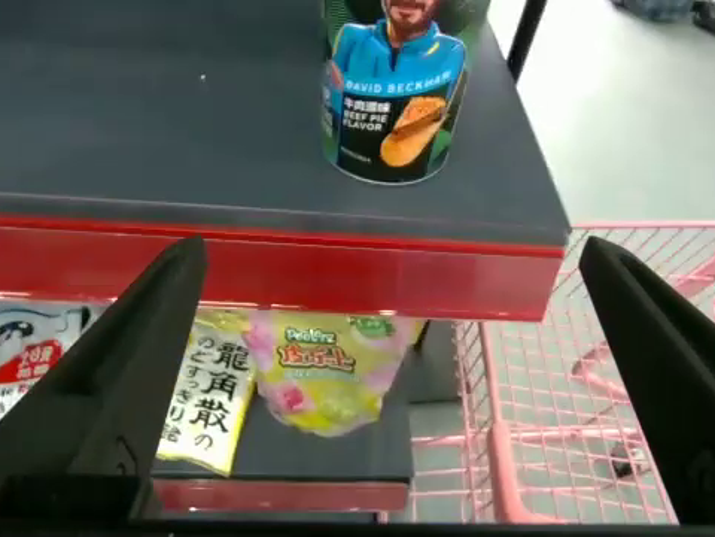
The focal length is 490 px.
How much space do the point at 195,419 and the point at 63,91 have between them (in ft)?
1.286

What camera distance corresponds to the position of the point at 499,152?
0.258 meters

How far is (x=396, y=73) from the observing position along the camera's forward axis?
0.625 ft

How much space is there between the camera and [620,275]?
107 millimetres

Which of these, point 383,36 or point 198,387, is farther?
point 198,387

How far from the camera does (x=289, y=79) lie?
11.37 inches

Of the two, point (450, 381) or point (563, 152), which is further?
point (563, 152)

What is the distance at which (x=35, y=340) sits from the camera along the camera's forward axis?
56.2 cm

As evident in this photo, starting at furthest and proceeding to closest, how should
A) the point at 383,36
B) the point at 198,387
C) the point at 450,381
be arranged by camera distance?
the point at 450,381, the point at 198,387, the point at 383,36

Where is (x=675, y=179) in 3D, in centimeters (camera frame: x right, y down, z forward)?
(120.2, -33.5, 185.8)

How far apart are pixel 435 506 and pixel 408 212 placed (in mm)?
951

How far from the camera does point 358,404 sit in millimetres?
533

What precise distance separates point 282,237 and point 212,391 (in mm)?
409

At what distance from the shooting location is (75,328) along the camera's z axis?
57.6 centimetres

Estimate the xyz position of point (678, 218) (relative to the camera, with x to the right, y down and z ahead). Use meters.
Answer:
(1.132, -0.176, 1.734)

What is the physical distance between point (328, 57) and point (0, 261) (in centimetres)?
16.5

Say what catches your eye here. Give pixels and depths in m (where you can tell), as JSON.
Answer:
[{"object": "pink wire cart", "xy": [499, 454]}, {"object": "green-black can", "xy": [392, 90], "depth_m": 0.195}]

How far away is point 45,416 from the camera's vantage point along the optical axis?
72 millimetres
